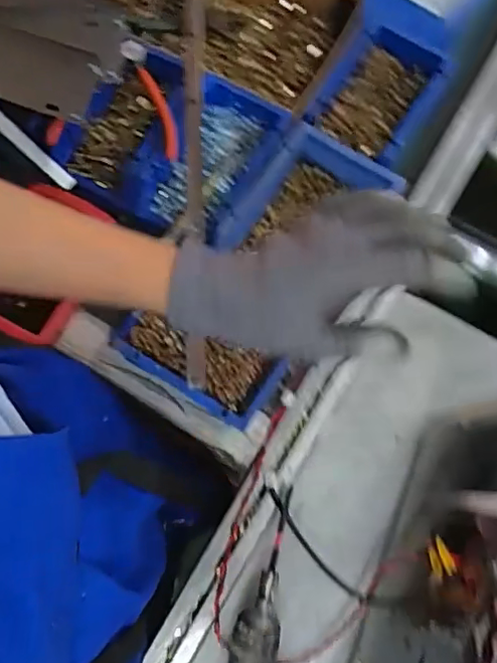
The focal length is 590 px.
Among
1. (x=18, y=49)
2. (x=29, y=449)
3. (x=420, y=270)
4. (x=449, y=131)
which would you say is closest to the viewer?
(x=29, y=449)

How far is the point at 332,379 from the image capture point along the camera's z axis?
621mm

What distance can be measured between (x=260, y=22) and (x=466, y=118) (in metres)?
0.262

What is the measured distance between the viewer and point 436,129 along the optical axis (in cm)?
66.9

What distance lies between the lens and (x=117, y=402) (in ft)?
1.843

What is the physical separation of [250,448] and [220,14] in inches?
19.10

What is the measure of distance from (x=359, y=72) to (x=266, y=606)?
1.795 feet

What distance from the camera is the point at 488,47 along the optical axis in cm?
70.7

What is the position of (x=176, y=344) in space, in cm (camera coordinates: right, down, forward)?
(-7.1, 1.4, 57.2)

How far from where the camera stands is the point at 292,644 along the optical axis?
21.57 inches

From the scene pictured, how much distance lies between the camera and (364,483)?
23.82 inches

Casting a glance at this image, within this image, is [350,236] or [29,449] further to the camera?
[350,236]

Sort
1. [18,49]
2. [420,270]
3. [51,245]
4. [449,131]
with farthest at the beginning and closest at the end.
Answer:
[449,131]
[18,49]
[51,245]
[420,270]

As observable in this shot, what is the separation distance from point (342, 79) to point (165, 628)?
58.6 centimetres

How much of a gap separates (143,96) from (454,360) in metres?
0.441

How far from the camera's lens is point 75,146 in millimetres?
620

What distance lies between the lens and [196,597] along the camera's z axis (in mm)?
570

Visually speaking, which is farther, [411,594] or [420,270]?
[411,594]

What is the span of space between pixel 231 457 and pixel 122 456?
0.140 metres

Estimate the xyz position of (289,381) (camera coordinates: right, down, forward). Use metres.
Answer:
(0.041, 0.053, 0.607)

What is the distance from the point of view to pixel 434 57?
0.626m

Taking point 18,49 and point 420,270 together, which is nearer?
point 420,270

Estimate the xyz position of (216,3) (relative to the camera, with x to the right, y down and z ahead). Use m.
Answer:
(-0.037, -0.372, 0.677)
